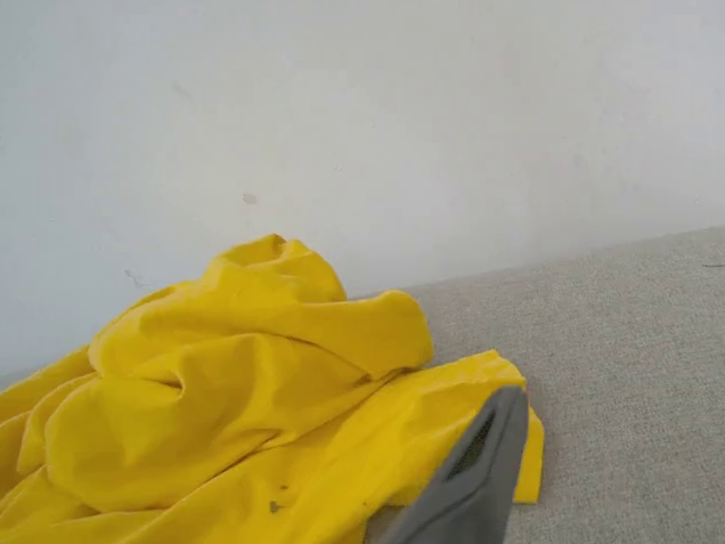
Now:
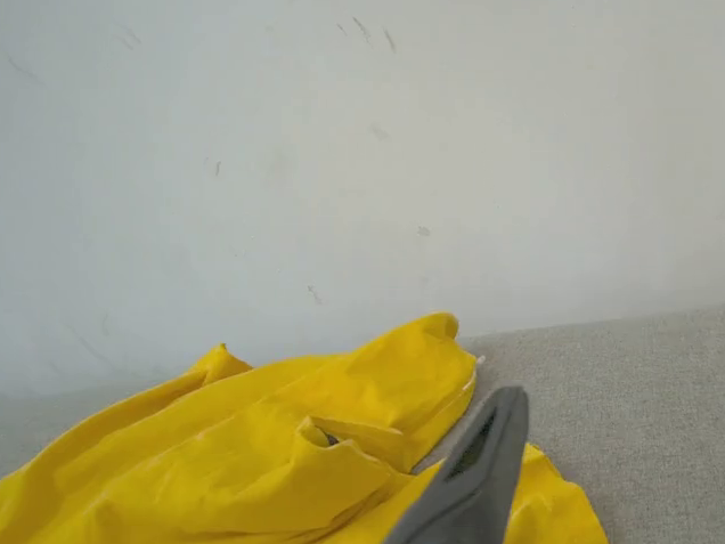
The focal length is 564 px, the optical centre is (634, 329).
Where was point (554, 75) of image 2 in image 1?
[373, 17]
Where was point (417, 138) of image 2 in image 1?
[227, 93]
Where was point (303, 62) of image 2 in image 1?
[82, 13]
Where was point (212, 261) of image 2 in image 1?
[9, 251]
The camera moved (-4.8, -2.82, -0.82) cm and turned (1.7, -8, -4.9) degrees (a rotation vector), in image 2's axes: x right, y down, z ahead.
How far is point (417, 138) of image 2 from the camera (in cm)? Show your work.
Same point in image 1: (227, 93)
Lens distortion: too large to triangulate
Depth by eye: about 45.2 cm
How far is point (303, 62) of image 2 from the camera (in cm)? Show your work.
Same point in image 1: (82, 13)
Lens distortion: too large to triangulate
Depth by eye: about 41.7 cm
